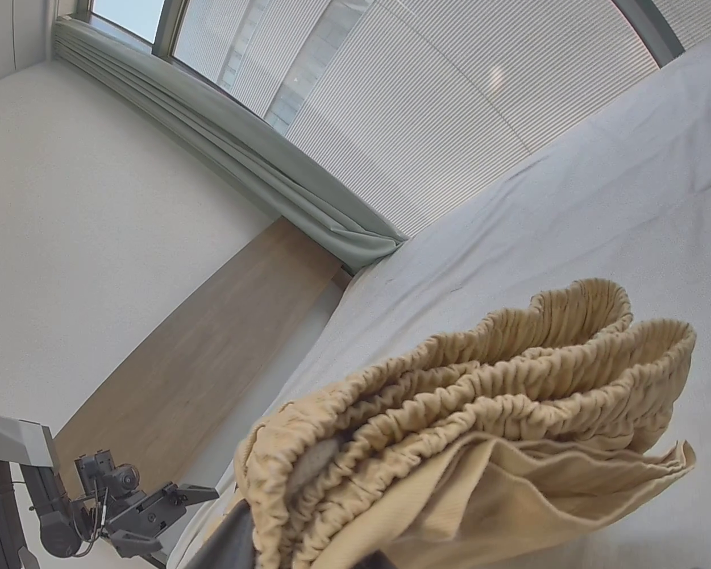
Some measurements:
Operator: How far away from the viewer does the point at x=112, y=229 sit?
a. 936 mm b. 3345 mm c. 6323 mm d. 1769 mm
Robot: a
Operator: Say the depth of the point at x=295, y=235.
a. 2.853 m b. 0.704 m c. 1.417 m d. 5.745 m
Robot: c
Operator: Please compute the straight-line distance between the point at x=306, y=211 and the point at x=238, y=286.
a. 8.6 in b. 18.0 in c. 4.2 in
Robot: b
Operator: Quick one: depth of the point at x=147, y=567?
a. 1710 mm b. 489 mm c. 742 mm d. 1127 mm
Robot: b
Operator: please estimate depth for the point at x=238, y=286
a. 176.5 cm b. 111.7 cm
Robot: b
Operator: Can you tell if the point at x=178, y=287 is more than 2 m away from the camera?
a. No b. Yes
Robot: a
